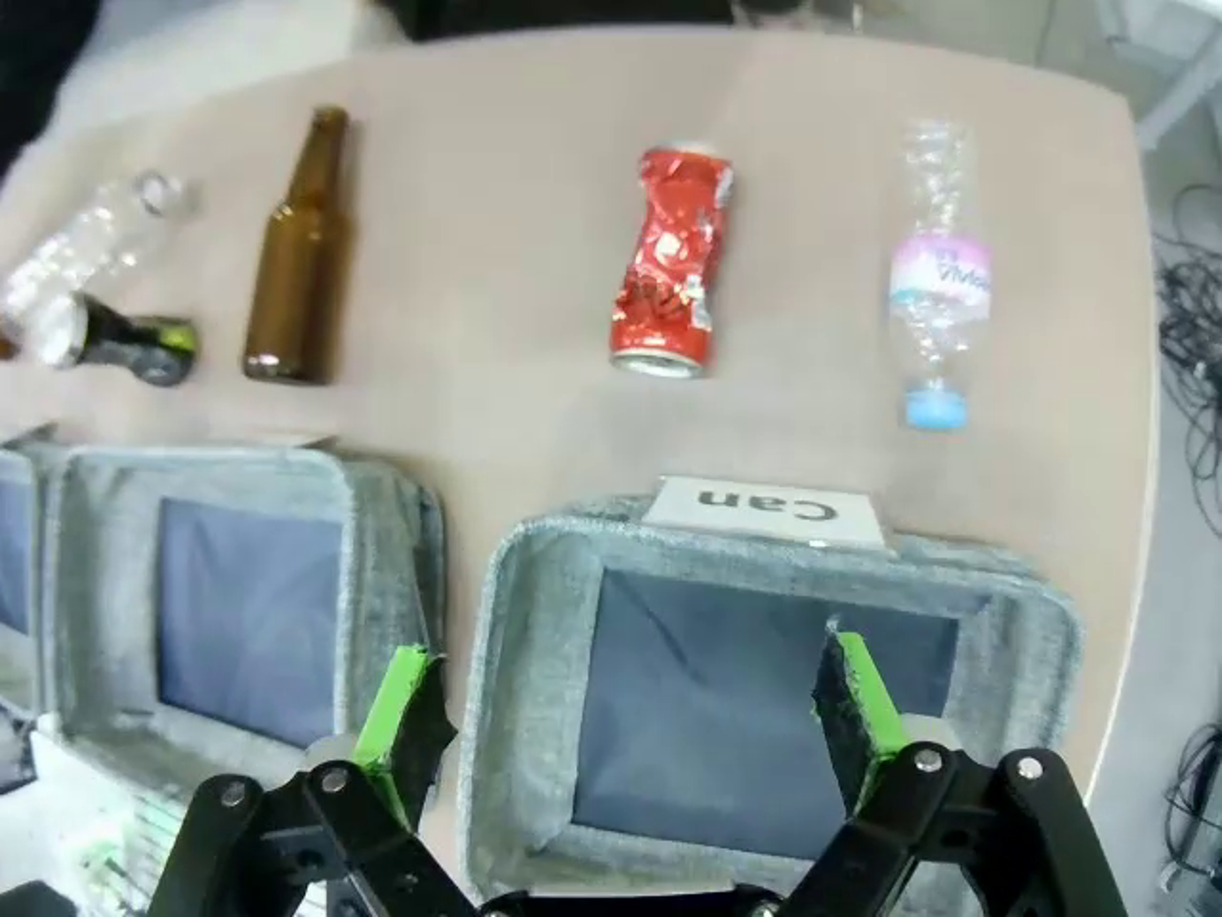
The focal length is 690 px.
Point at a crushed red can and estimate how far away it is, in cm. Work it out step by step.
Pixel: (659, 319)
Opposite edges: (634, 255), (716, 266)
Span in the image = √((716 − 634)² + (266 − 255)²) = 83 px
Real span ≈ 4.4 cm
Depth = focal length × real span ÷ span in the image = 690 × 4.4 ÷ 83 = 36.6 cm
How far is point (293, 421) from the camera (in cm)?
43.9
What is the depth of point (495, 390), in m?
0.408
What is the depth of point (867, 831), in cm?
7.8
